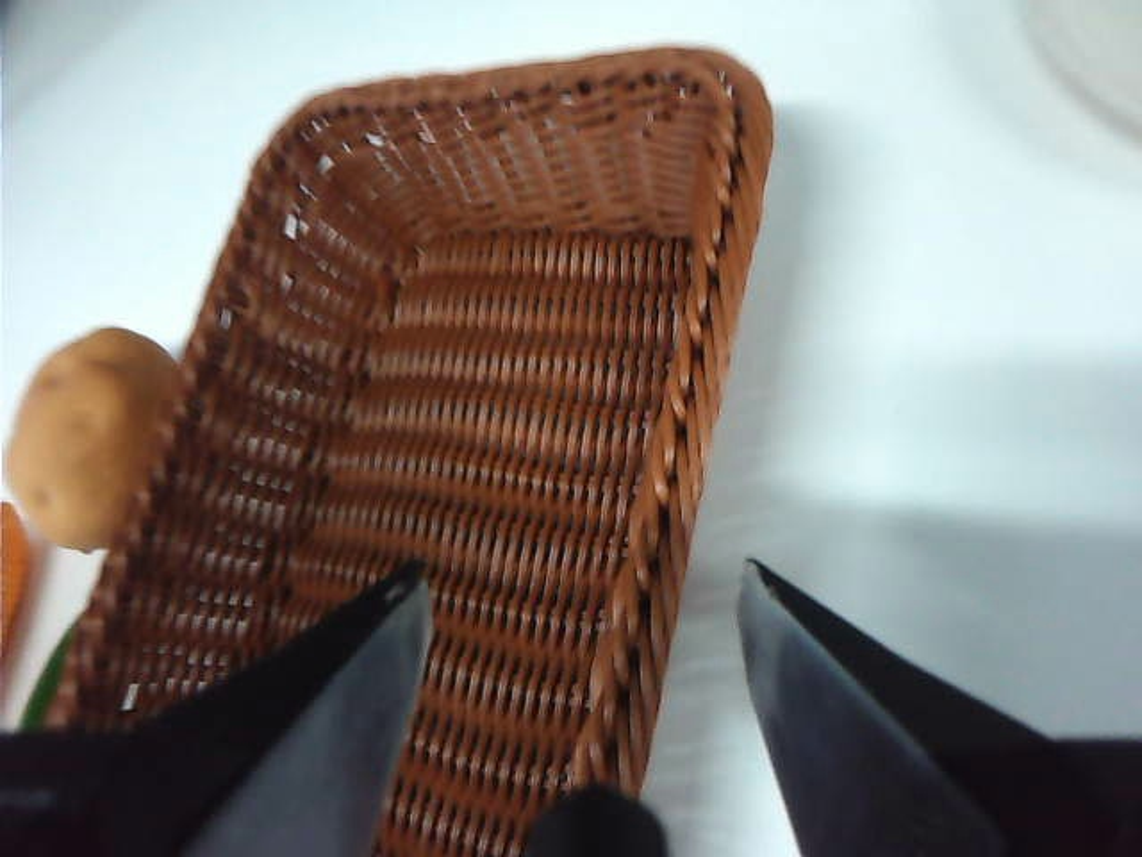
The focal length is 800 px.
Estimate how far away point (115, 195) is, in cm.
46.8
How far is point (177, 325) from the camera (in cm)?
40.0
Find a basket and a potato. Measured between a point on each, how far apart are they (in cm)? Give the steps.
Basket: pixel (520, 411), depth ~ 28.1 cm
Potato: pixel (88, 434), depth ~ 28.8 cm
Gap in the image plane ~ 15.5 cm
Depth gap = 28.8 - 28.1 = 0.7 cm
Total distance = sqrt(gap in the image plane**2 + depth gap**2) = sqrt(15.5**2 + 0.7**2) = 15.5 cm
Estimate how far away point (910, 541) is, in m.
0.23
